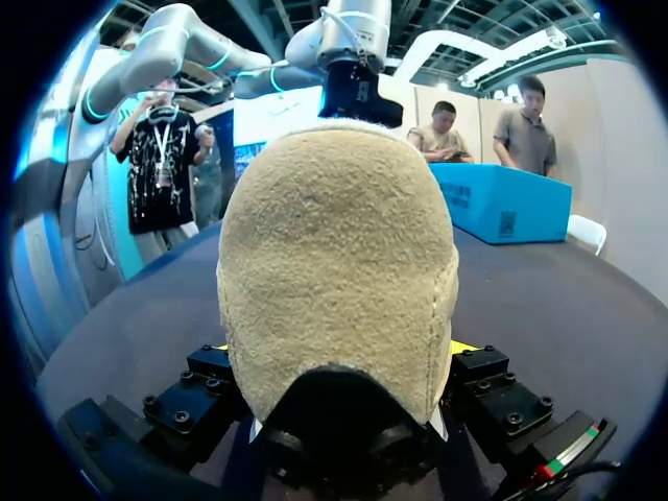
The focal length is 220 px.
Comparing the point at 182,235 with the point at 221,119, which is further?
the point at 221,119

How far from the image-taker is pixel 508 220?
1.041ft

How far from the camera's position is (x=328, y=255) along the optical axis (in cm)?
5.6

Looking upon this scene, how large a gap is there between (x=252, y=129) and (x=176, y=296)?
1.824 meters

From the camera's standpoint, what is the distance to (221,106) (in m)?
1.691

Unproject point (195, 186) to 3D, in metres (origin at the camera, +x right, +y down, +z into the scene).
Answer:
(-1.738, -0.799, 1.960)

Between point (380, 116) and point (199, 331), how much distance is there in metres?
0.313

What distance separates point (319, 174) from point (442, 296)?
1.89 inches

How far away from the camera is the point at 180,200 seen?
847 mm

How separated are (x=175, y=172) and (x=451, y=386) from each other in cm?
124.8

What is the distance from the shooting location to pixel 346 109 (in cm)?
22.7

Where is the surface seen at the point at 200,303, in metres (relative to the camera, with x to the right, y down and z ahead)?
(-0.159, 0.050, 0.194)

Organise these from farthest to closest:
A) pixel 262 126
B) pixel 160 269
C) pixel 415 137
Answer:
pixel 262 126
pixel 415 137
pixel 160 269

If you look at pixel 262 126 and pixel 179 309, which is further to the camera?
pixel 262 126

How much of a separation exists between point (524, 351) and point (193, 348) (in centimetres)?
26.0

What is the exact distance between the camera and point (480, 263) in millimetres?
265

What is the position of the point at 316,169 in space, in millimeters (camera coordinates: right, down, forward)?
(-8, -23, 54)

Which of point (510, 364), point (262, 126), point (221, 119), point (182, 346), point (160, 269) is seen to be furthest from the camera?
point (221, 119)

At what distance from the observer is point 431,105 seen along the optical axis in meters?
1.780

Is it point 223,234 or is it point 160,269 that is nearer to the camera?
point 223,234

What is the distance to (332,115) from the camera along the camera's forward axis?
0.778 feet

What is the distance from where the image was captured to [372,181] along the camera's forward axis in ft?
0.181

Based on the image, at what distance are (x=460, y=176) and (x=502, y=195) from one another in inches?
4.79
